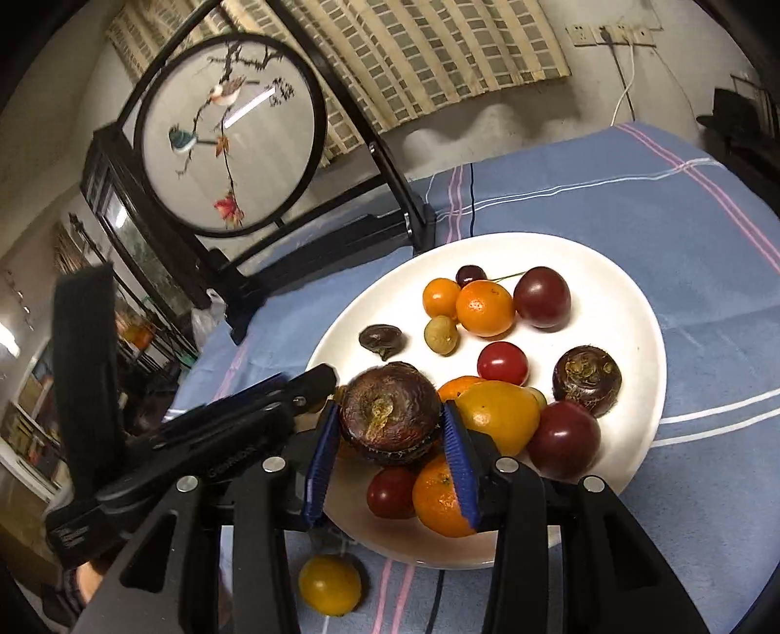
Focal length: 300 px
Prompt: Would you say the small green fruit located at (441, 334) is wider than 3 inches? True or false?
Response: False

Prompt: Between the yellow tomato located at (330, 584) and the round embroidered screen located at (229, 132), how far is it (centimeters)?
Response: About 45.6 centimeters

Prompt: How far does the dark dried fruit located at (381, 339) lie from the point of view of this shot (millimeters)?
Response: About 235 millimeters

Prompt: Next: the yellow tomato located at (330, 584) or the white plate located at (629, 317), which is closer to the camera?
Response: The yellow tomato

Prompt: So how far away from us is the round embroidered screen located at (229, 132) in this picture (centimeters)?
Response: About 27.6 centimeters

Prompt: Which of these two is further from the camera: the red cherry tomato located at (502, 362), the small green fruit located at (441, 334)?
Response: The small green fruit

